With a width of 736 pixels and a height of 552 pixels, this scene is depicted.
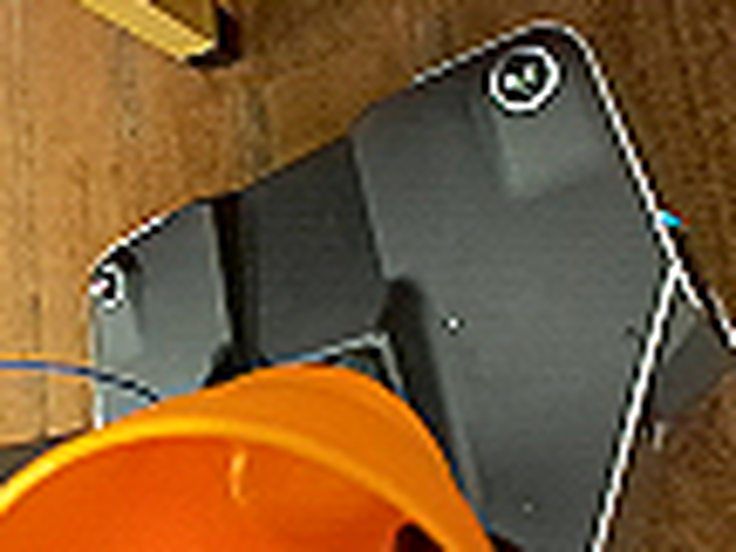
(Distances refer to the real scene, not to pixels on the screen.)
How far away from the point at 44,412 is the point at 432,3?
104.8 cm

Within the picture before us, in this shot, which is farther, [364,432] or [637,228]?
[637,228]

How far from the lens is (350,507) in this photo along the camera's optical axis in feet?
0.58

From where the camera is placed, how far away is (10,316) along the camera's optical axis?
4.215 feet

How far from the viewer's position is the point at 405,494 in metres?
0.11

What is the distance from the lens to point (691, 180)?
2.306 feet

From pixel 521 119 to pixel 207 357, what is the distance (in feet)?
1.28

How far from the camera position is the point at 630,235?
1.522ft

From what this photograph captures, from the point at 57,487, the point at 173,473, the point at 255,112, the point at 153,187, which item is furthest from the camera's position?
the point at 153,187

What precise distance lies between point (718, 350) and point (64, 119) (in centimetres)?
121.7

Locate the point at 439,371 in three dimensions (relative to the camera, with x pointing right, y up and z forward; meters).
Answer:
(0.059, -0.079, 0.512)

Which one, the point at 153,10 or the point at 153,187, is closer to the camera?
the point at 153,10

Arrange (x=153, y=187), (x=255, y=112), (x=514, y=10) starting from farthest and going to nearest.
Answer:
(x=153, y=187), (x=255, y=112), (x=514, y=10)

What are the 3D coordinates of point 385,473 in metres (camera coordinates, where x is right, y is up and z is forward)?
(0.003, -0.036, 0.112)

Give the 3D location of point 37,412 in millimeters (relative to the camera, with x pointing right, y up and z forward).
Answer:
(-669, -277, 1228)

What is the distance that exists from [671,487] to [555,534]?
32.0 centimetres

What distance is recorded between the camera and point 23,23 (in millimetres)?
1317

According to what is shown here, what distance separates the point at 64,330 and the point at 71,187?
285 mm

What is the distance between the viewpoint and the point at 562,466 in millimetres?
458

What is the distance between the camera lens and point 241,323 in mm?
656

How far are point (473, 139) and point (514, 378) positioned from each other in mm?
208

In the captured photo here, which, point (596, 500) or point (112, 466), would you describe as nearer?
point (112, 466)

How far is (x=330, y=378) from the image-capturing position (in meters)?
0.18
